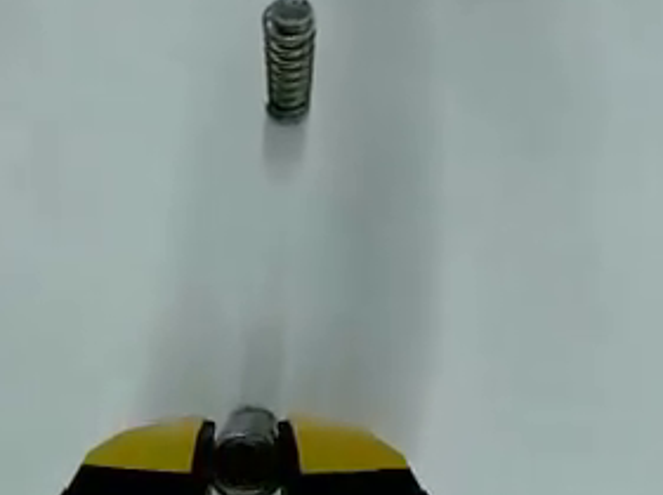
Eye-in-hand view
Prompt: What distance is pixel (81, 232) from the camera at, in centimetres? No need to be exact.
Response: Approximately 16 cm.

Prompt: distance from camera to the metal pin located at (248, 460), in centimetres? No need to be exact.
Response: Approximately 11 cm.

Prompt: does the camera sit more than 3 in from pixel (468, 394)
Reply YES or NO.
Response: YES.

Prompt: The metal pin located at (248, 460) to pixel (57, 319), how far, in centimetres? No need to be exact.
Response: Approximately 9 cm.

